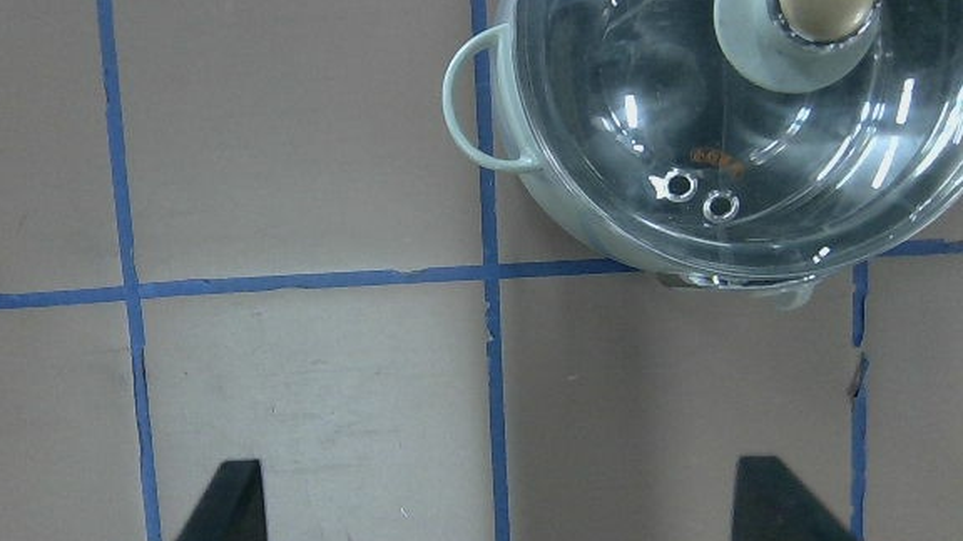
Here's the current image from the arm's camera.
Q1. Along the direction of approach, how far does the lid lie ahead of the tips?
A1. 20.2 cm.

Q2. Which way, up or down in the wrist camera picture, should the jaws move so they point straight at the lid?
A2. Up.

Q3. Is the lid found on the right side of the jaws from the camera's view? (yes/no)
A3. Yes.

